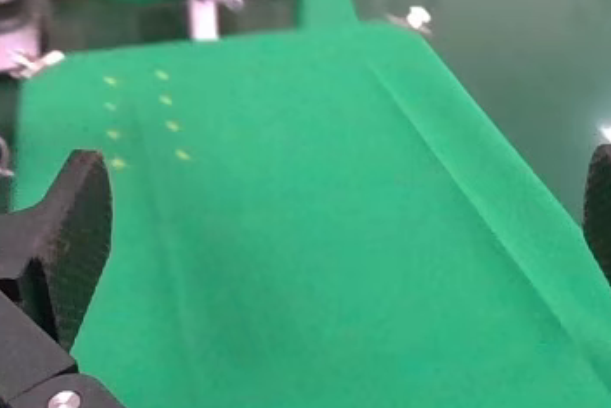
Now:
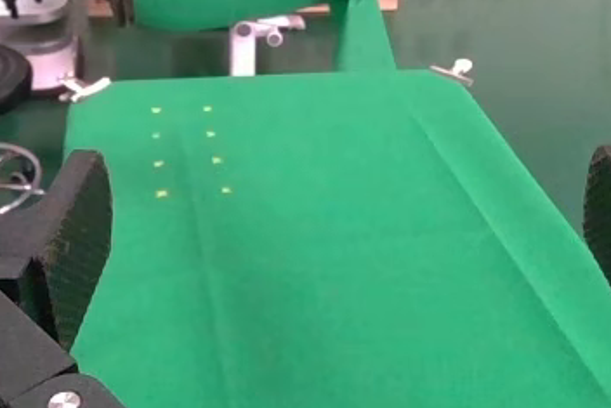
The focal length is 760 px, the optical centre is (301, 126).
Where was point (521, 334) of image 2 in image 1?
[484, 278]
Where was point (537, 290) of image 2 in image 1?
[499, 234]
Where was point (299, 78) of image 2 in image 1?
[254, 38]
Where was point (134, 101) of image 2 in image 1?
[87, 72]
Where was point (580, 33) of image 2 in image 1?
out of view
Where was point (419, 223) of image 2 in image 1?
[379, 175]
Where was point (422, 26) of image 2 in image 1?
out of view
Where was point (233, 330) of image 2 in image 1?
[193, 295]
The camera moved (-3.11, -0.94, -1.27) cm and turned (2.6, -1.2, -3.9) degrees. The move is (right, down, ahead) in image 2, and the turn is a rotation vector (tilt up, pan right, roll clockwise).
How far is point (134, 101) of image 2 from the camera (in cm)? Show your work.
In image 1: (87, 72)
Lens distortion: small
With the camera's turn undone = (87, 72) rotated by (-2.6, 1.2, 3.9) degrees = (108, 93)
Shift in x = 108 - 134 = -26 px
Pixels from centre = 108 - 301 = -193 px
Depth = (focal length · move right - pixels from centre · move ahead) / shift = (760 · (-3.11) - (-193) · (-1.27)) / (-26) = (-2363.6 - 245.11) / (-26) = -2608.71 / (-26) = 100.3 cm
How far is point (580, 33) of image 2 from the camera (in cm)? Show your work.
In image 1: out of view, so can't triangulate
Depth by eye ≈ 244.9 cm
